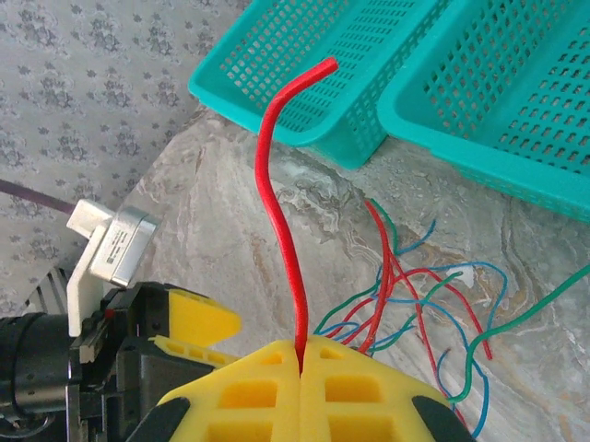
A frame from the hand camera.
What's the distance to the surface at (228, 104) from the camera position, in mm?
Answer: Approximately 365 millimetres.
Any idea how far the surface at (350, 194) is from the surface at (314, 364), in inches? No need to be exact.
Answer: About 12 inches apart.
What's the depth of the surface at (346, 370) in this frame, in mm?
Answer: Roughly 73 millimetres.
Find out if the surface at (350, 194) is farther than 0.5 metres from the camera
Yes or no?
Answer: No
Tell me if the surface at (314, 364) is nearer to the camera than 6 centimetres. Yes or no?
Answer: No
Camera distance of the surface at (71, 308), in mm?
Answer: Maybe 201 millimetres.
